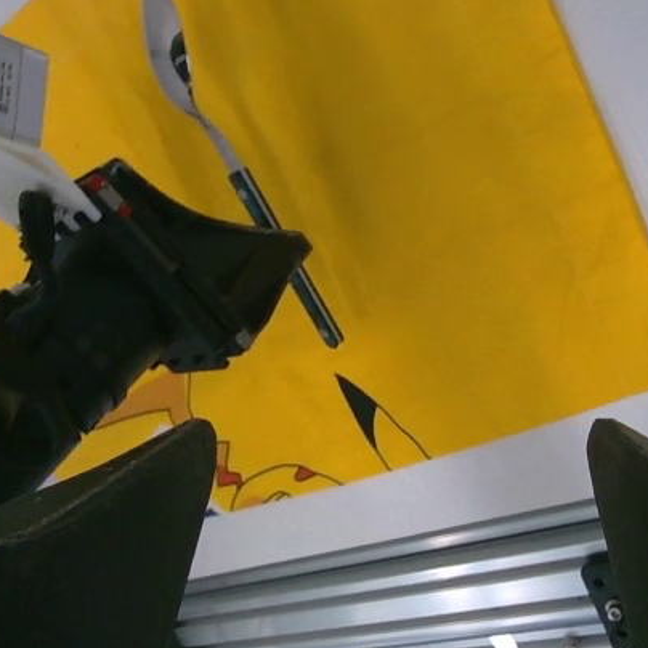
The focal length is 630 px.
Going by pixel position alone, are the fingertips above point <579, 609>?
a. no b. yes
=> b
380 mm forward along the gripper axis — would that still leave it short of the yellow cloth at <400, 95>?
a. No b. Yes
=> a
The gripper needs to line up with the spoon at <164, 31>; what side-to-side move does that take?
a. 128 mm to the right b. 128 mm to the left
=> b
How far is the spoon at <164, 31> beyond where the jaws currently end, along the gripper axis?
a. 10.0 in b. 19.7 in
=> a
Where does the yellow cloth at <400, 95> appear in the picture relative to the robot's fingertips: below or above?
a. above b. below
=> a
